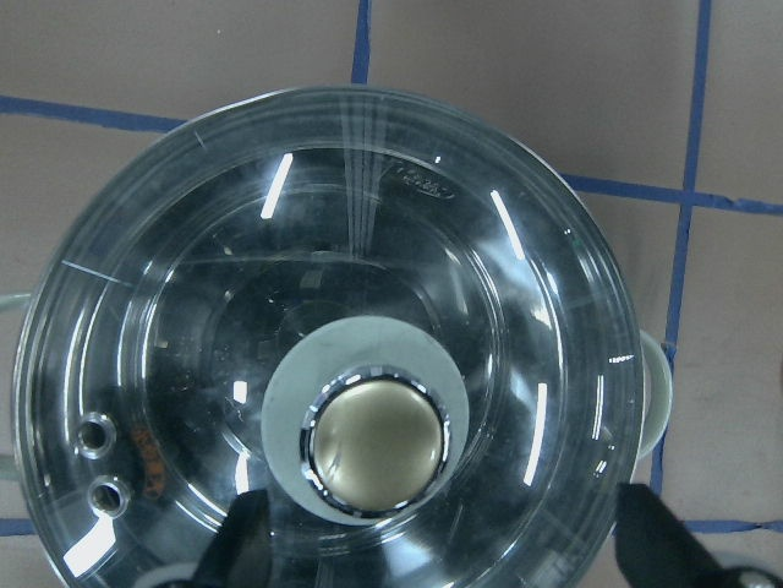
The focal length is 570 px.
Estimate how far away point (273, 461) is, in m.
0.18
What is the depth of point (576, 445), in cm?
24.9
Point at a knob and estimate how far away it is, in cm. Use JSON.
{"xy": [376, 444], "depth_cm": 16.1}
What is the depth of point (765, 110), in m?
0.41
